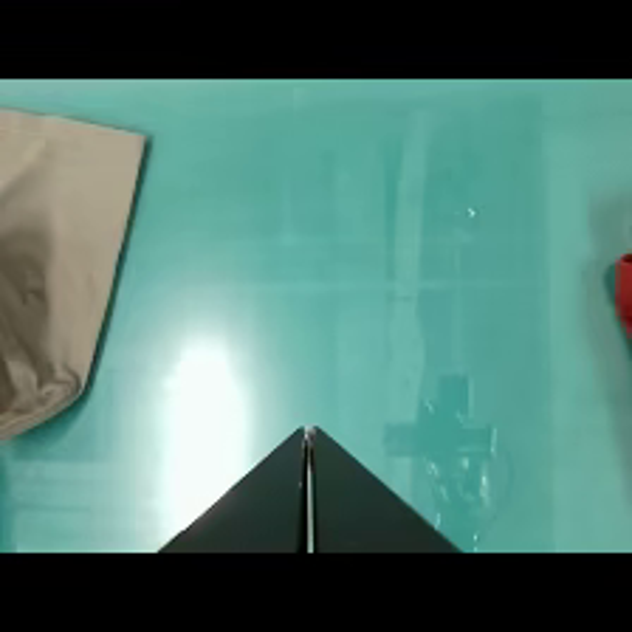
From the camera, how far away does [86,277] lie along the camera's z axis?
0.51 metres

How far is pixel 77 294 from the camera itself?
19.96 inches

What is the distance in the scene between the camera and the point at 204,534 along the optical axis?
0.363 feet

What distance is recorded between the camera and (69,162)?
1.698ft

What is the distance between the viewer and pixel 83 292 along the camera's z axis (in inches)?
19.96

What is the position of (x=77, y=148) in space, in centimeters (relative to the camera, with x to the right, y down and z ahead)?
(-15.7, -16.3, 51.8)

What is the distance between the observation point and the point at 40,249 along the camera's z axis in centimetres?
50.8

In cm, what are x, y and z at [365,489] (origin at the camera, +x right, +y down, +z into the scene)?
(1.8, 2.8, 13.0)

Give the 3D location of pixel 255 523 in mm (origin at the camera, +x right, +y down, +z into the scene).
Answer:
(-3, 30, 113)

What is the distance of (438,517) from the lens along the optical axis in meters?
0.45

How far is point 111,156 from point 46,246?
8.8 cm

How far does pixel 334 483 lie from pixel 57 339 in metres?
0.41

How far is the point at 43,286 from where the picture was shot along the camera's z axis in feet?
1.66

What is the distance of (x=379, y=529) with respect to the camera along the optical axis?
0.371 feet
